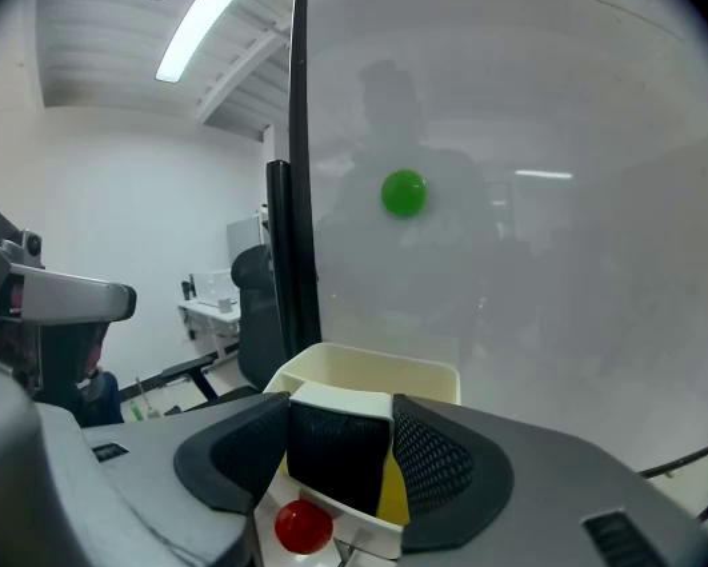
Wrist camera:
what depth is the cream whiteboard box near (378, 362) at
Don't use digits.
sixteen centimetres
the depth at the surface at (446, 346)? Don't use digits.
fourteen centimetres
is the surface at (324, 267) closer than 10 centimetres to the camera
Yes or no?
no
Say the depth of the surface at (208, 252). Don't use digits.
one hundred ninety-six centimetres
